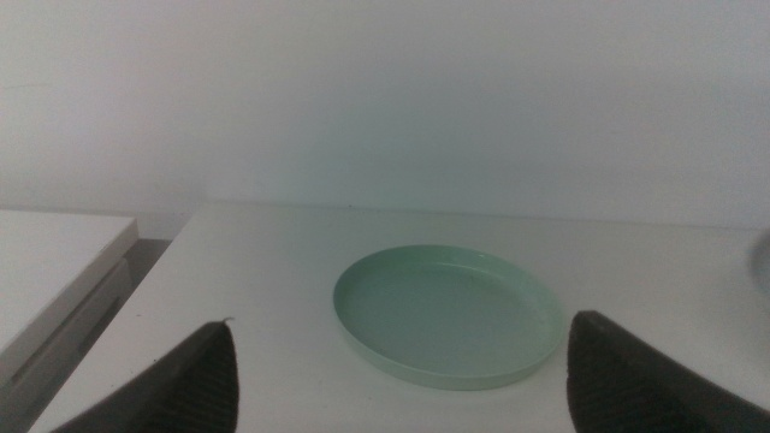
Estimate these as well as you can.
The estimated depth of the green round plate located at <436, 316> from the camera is 46.4cm.
